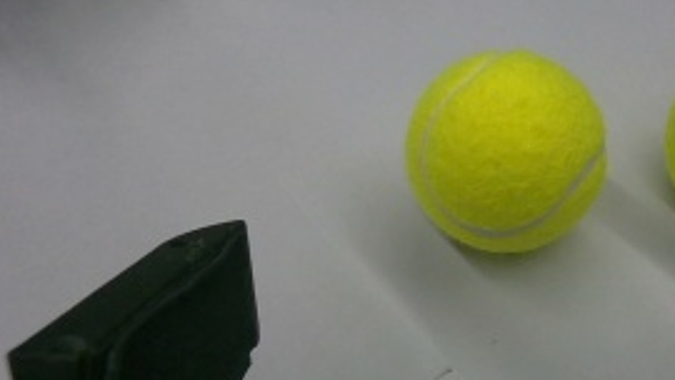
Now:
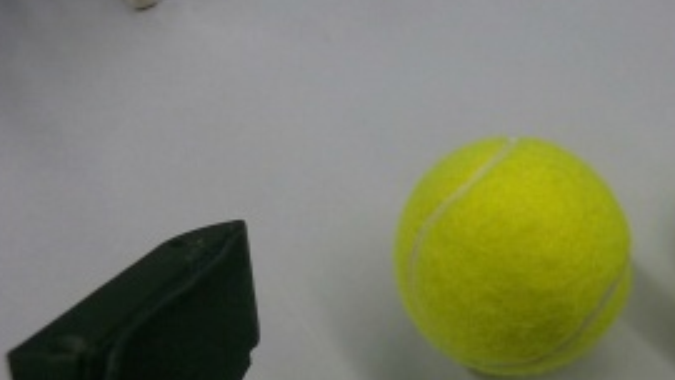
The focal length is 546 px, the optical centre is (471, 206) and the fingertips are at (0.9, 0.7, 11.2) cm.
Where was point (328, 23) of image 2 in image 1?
out of view
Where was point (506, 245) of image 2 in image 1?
[503, 117]
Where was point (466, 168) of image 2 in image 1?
[468, 66]
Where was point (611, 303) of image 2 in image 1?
[590, 176]
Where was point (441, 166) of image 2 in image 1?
[446, 70]
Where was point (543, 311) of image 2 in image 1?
[536, 172]
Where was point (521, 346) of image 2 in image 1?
[518, 206]
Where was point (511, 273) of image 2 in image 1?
[507, 139]
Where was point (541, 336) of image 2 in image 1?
[534, 196]
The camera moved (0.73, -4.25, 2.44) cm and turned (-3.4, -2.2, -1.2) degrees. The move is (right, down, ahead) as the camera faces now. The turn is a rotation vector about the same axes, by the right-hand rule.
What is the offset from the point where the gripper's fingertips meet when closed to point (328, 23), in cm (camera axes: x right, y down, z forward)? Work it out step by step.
In image 1: out of view, so can't triangulate
Depth by eye ≈ 26.4 cm
Right of the camera = (x − centre x) × depth / focal length = (328 − 471) × 26.4 / 546 = -6.9 cm
Down from the camera = (y − centre y) × depth / focal length = (23 − 206) × 26.4 / 546 = -8.8 cm
Offset = (right, down, depth) − fingertips = (-6.9, -8.8, 26.4) − (0.9, 0.7, 11.2) = (-7.8, -9.5, 15.2) cm
Between the fingers? no
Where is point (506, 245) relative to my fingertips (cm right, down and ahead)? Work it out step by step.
In image 1: (503, 117)
Lens distortion: small
Corrected for the turn = (503, 117) rotated by (3.4, 2.2, 1.2) degrees = (527, 84)
Disparity in y = 84 − 245 = -161 px
Pixels from centre = 84 − 206 = -122 px
Depth = (focal length × move down − pixels from centre × move ahead) / disparity = (546 × (-4.25) − (-122) × 2.44) / (-161) = (-2320.5 − (-297.68)) / (-161) = -2022.82 / (-161) = 12.6 cm
Right of the camera = (x − centre x) × depth / focal length = (506 − 471) × 12.6 / 546 = 0.8 cm
Down from the camera = (y − centre y) × depth / focal length = (245 − 206) × 12.6 / 546 = 0.9 cm
Offset = (right, down, depth) − fingertips = (0.8, 0.9, 12.6) − (0.9, 0.7, 11.2) = (-0.1, 0.2, 1.4) cm
Between the fingers? maybe
